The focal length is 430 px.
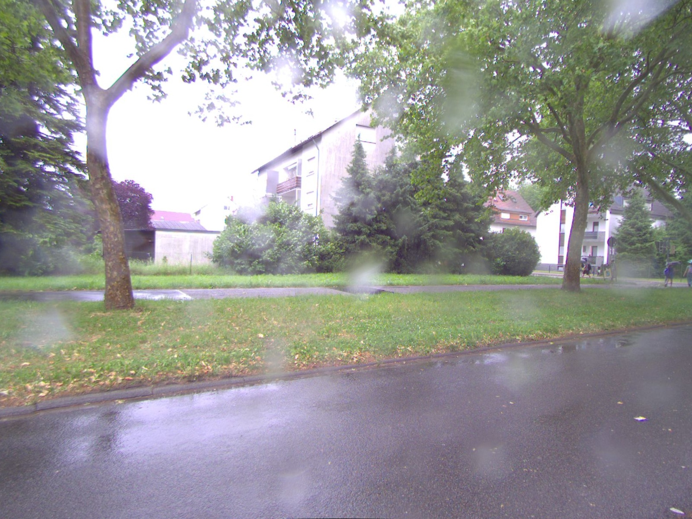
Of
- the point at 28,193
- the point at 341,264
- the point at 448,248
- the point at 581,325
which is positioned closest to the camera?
the point at 581,325

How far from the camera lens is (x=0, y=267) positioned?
1874 centimetres

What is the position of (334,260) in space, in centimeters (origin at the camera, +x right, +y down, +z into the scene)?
(-80, 4, 2912)

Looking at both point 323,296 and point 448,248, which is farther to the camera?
point 448,248

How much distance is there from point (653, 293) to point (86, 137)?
19038 millimetres

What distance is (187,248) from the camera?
88.6ft

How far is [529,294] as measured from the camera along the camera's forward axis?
13.5m

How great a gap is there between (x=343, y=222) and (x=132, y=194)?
31.3 metres

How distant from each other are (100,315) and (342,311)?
178 inches

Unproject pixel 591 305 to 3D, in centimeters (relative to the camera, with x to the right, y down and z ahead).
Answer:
(680, 123, 1188)

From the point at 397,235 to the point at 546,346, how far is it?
23.1m

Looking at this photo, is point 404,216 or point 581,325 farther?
point 404,216

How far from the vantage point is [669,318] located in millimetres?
11405

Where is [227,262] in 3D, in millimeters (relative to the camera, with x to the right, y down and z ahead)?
(-6715, 176, 24135)

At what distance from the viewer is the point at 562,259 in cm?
1625

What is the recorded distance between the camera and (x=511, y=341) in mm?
7837

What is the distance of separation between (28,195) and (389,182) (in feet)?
71.4

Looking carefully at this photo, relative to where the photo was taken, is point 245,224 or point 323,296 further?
point 245,224

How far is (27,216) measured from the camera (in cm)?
1949

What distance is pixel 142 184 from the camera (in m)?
52.1

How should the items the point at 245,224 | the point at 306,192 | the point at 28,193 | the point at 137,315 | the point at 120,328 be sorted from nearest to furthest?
the point at 120,328
the point at 137,315
the point at 28,193
the point at 245,224
the point at 306,192

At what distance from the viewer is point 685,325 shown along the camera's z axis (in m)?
10.1

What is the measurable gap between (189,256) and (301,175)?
1366 cm
